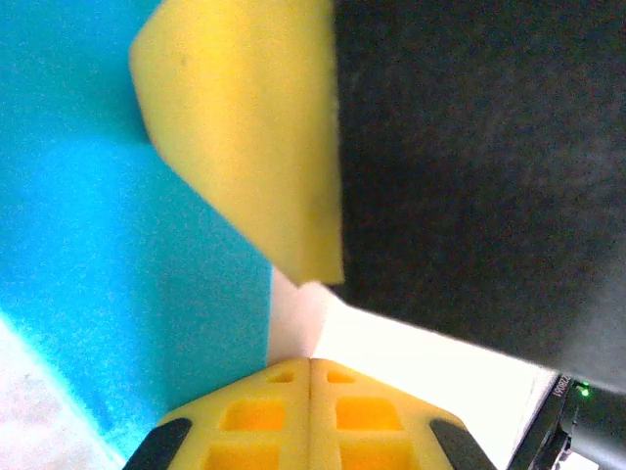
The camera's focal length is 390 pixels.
How far does pixel (258, 304) lie from the point of view of this shot?
7.7 centimeters
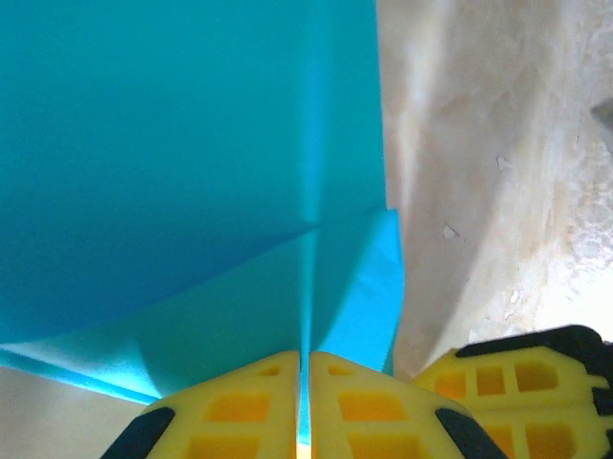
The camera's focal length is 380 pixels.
How far does pixel (582, 34) lie from the point of view of this shot?
22.1 centimeters
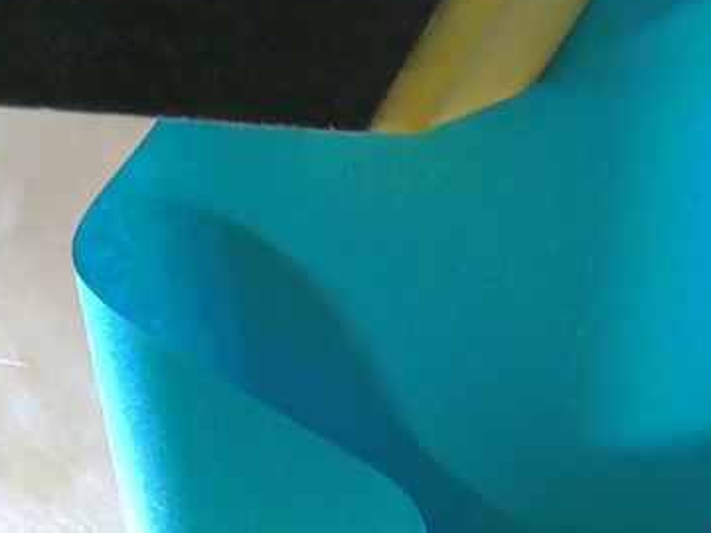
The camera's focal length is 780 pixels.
How far does pixel (565, 480) lie from the point of view of this shot?
8.7 centimeters
